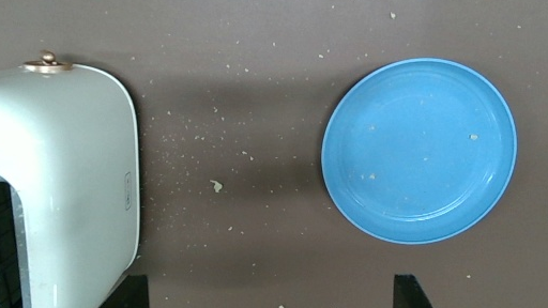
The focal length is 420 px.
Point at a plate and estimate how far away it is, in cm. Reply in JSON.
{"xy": [420, 142], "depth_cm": 43.7}
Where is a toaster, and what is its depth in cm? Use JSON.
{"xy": [46, 201], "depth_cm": 28.1}
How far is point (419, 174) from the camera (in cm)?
44.5
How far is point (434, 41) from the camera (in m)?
0.42
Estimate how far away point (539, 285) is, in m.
0.49
